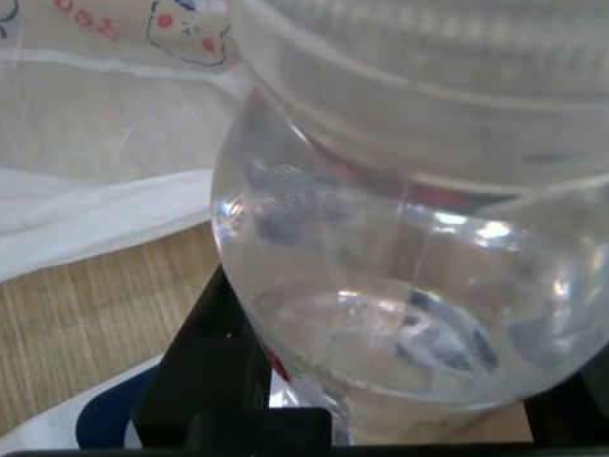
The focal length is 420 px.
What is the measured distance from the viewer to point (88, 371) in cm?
20.3

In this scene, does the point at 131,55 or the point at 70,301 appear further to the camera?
the point at 131,55

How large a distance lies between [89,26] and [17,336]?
0.22 m

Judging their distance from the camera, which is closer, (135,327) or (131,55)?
(135,327)

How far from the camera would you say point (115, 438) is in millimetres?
146

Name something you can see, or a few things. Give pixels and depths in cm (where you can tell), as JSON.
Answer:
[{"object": "bottle", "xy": [437, 255]}, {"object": "scanner", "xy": [89, 422], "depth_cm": 14.3}, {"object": "bag", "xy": [63, 126], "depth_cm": 25.6}]

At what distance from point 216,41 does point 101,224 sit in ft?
0.79

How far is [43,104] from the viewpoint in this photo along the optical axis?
256mm

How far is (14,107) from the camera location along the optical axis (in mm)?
246

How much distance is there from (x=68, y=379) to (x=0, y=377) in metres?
0.03

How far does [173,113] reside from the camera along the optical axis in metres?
0.31

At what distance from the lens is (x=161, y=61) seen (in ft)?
1.07

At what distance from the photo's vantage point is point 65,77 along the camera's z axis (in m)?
0.27

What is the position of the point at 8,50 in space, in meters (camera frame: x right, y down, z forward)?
(-0.174, -0.105, 0.261)

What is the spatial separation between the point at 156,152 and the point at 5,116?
0.257ft

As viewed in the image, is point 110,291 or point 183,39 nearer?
point 110,291

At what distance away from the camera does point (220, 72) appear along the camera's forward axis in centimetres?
35.8

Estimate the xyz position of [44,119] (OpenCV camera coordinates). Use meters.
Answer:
(-0.148, -0.063, 0.253)
